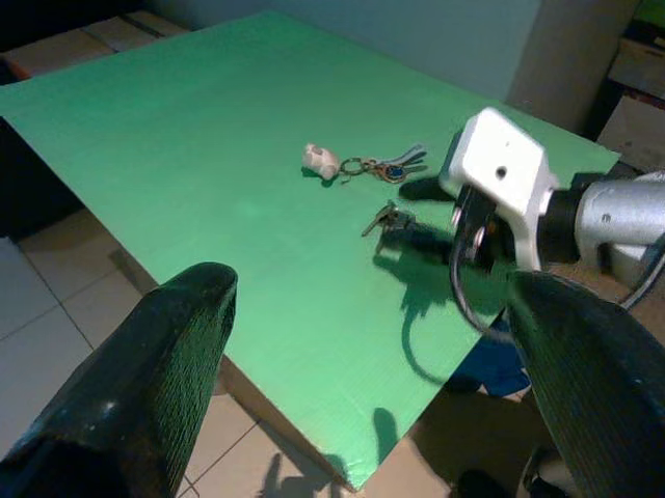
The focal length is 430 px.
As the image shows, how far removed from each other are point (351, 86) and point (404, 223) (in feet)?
0.849

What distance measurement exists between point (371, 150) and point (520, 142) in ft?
0.775

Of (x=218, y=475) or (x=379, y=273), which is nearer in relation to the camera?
(x=379, y=273)

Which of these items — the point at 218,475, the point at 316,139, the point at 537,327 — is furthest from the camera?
the point at 218,475

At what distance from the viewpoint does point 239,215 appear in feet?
1.274

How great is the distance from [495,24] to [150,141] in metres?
0.422

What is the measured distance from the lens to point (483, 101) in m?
0.549

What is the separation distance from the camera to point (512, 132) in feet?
0.780

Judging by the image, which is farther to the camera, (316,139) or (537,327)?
(316,139)

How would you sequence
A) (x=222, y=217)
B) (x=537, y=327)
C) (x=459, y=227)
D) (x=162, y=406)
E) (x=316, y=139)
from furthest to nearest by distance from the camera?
(x=316, y=139) → (x=222, y=217) → (x=459, y=227) → (x=537, y=327) → (x=162, y=406)

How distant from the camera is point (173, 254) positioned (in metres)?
0.354

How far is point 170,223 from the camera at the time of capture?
14.83 inches

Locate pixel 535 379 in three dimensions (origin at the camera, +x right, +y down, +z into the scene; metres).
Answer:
(0.041, 0.027, 0.087)

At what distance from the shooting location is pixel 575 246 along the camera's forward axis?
24.7cm

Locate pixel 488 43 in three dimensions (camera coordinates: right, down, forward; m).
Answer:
(0.187, -0.257, 0.514)

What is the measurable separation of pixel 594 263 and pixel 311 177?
26.6cm

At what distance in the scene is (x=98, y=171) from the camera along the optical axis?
41.5 cm

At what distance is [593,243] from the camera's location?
0.237m

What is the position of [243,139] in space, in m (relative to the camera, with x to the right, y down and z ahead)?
(-0.103, -0.123, 0.463)

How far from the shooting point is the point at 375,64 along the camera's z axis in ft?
1.974

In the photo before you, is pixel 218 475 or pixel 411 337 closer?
pixel 411 337

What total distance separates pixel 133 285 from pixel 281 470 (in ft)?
1.710

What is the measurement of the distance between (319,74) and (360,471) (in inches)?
19.46
